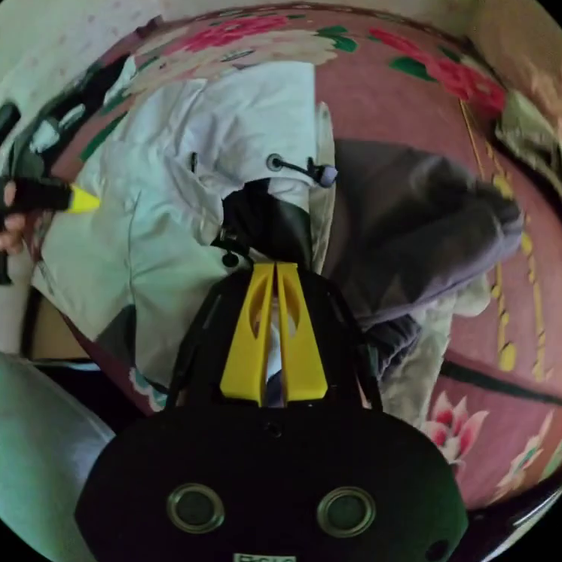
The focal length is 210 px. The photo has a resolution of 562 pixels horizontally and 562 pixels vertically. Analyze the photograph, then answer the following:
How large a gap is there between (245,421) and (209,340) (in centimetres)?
3.5

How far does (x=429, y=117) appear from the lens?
31.8cm

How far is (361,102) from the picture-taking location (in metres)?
0.324

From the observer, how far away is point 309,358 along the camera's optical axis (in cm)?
7.1

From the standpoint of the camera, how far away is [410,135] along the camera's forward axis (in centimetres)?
30.1

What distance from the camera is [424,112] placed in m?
0.321

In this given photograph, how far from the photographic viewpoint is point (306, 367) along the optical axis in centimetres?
6.8

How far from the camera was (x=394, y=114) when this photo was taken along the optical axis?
31.6 centimetres

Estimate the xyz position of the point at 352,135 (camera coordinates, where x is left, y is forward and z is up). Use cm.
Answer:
(-12.9, 29.9, 24.8)

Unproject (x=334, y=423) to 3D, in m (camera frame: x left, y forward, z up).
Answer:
(-0.014, 0.048, -0.038)

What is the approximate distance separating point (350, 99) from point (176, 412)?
0.532 metres

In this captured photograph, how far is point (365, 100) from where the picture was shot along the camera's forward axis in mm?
327

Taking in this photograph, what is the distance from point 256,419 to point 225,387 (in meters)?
0.017

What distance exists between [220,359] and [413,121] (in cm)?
52.9

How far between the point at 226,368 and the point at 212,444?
27 mm

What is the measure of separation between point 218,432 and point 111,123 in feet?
2.678

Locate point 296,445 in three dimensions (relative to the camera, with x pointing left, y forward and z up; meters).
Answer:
(-0.004, 0.044, -0.041)

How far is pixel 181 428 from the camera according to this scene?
0.147 feet
